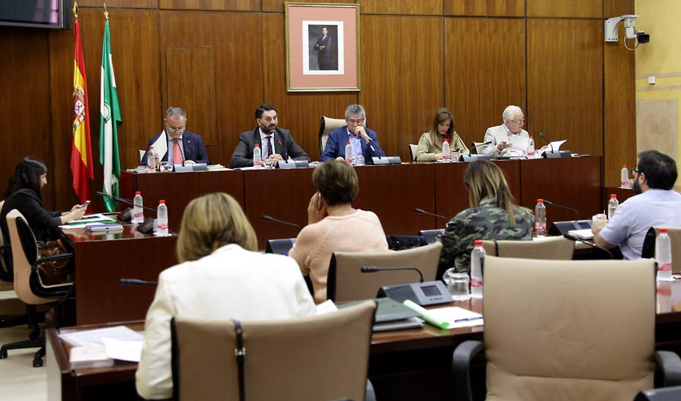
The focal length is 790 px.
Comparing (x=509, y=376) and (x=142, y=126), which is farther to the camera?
(x=142, y=126)

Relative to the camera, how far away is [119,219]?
5500mm

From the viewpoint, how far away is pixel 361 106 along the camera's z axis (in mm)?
7082

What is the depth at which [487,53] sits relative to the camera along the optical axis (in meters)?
8.43

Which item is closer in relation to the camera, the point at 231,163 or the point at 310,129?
the point at 231,163

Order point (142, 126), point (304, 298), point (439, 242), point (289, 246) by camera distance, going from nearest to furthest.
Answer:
point (304, 298) < point (439, 242) < point (289, 246) < point (142, 126)

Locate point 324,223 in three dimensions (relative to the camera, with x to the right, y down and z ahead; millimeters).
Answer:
(-68, 99, 3398)

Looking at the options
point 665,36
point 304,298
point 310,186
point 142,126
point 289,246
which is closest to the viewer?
point 304,298

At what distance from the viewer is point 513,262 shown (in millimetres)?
2365

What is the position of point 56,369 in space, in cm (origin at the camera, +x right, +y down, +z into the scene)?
(-78, 46, 216)

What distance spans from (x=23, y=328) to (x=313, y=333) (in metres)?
4.30

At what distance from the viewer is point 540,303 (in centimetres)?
231

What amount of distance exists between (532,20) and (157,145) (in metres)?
4.37

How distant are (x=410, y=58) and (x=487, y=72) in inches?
35.6

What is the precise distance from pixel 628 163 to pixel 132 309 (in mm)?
6376

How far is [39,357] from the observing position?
461 cm

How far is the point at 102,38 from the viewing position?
7.08 m

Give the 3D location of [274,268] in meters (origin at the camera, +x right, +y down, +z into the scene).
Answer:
(-0.17, 0.18, 2.04)

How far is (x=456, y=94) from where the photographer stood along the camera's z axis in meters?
8.31

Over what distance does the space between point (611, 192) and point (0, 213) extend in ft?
15.8

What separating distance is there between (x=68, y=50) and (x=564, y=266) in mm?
5775

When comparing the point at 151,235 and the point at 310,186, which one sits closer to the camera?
the point at 151,235

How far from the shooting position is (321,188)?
11.5 ft
